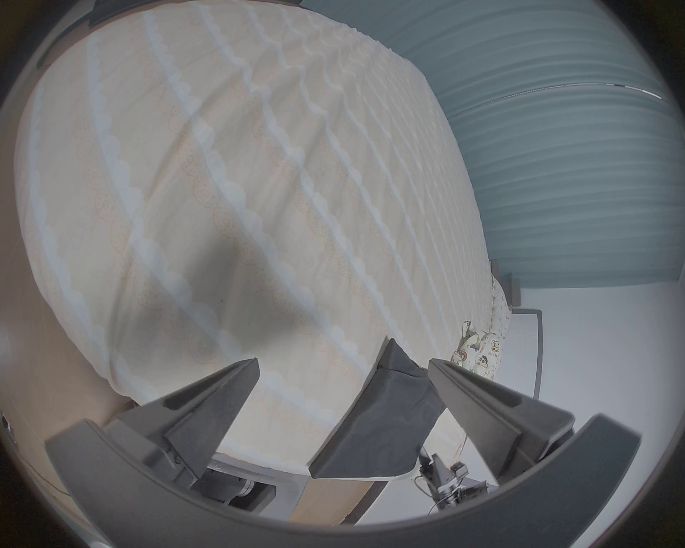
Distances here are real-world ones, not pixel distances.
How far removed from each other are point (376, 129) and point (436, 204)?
246mm

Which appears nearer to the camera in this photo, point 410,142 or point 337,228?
point 337,228

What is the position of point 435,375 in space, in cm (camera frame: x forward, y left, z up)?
(8.0, -4.8, -5.1)

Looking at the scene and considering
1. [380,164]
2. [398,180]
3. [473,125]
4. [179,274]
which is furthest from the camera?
[473,125]

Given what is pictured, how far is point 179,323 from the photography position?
0.315 feet

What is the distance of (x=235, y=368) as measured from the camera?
0.077 m

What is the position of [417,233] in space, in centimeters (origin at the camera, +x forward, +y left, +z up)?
(31.8, -13.8, 7.3)

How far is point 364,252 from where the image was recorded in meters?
0.218

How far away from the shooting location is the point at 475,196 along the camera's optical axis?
1181 mm

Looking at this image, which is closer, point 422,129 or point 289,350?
point 289,350

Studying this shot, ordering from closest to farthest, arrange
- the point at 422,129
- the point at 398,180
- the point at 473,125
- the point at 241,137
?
the point at 241,137 → the point at 398,180 → the point at 422,129 → the point at 473,125

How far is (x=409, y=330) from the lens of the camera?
0.292m

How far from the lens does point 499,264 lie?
1.457 metres

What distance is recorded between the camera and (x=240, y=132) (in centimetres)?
11.9

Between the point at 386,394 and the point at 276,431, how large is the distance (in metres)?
0.147

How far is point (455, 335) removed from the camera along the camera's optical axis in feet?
1.619

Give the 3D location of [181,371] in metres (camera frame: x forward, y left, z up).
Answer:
(0.093, 0.111, -0.067)

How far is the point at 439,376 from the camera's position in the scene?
0.077 metres

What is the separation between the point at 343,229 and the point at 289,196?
0.221 feet

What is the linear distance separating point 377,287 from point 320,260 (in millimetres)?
93

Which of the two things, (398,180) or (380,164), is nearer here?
(380,164)

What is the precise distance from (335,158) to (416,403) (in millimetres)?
401

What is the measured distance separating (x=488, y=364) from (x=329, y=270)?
652 millimetres
